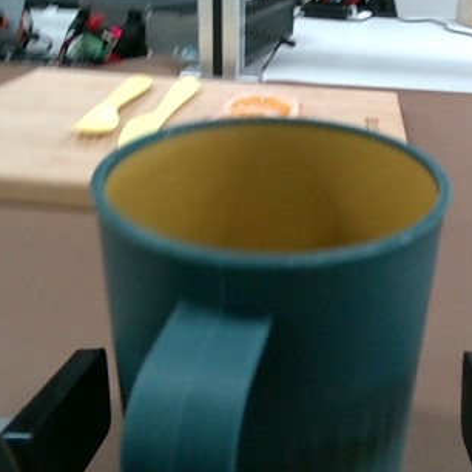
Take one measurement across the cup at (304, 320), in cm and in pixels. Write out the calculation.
Actual span ≈ 6.5 cm
Edges: (111, 320), (423, 320)
Span in the image = 423 − 111 = 312 px
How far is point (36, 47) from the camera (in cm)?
73.9
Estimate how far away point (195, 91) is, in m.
0.488
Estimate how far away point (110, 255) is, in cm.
11.7
